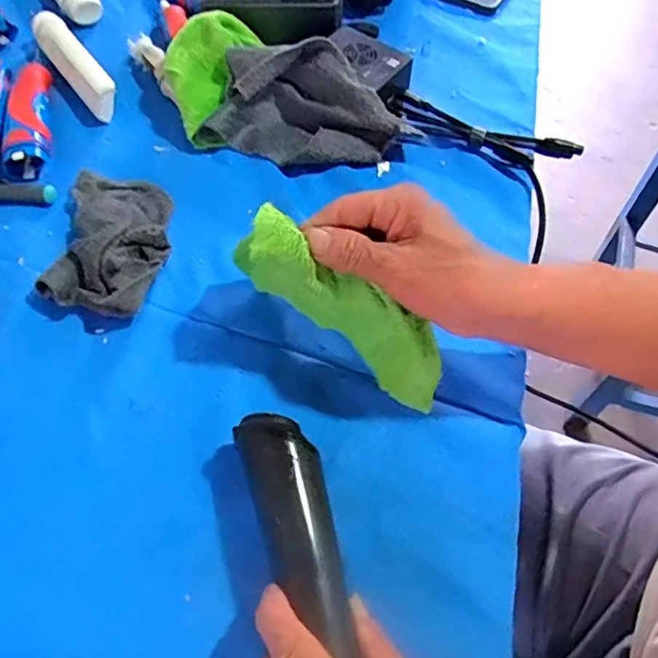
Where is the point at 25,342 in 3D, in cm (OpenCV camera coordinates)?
(-20.3, 0.9, 38.5)

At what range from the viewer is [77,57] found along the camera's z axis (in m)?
0.50

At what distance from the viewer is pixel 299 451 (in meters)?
0.31

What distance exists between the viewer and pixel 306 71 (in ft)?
1.56

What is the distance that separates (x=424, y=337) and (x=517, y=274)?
2.63 inches

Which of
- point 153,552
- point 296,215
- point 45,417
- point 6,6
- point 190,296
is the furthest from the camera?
point 6,6

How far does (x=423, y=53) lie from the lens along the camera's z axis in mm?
565

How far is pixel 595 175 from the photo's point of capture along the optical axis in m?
1.31

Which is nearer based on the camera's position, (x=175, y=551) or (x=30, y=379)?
(x=175, y=551)

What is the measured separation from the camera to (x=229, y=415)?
36.5 centimetres

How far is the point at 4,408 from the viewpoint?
0.36 meters

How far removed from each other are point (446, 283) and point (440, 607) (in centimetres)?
17.6

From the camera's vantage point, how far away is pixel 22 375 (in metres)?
0.37

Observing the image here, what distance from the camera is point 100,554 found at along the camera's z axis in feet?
1.05

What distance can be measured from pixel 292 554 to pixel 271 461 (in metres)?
0.05

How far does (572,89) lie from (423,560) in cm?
141.4

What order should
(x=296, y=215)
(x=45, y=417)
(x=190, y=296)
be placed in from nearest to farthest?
(x=45, y=417)
(x=190, y=296)
(x=296, y=215)

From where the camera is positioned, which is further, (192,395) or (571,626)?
(571,626)

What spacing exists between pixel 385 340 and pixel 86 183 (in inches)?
10.58

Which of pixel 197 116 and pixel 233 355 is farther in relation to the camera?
pixel 197 116

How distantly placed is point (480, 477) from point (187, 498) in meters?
0.18

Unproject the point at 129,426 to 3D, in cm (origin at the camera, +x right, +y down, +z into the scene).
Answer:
(-12.5, 6.1, 36.0)

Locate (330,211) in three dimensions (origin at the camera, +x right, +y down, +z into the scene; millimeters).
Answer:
(1, -68, 332)
